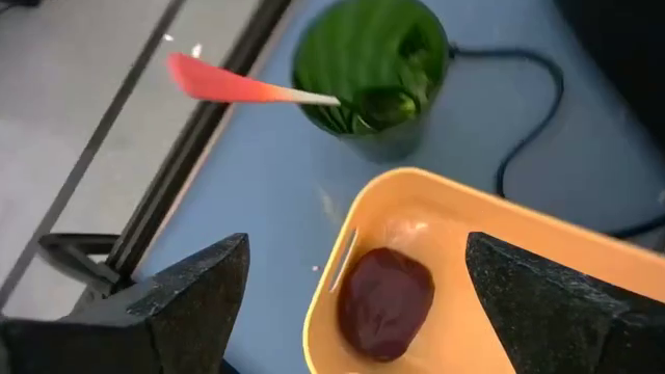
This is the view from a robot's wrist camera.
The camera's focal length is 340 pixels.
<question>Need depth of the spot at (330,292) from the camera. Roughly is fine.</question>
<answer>0.23 m</answer>
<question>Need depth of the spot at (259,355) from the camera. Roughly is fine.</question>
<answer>0.30 m</answer>
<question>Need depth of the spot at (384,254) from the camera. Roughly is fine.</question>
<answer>0.24 m</answer>
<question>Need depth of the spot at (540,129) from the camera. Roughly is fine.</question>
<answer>0.27 m</answer>
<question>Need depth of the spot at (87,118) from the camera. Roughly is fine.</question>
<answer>1.54 m</answer>
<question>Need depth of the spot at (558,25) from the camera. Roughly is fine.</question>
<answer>0.28 m</answer>
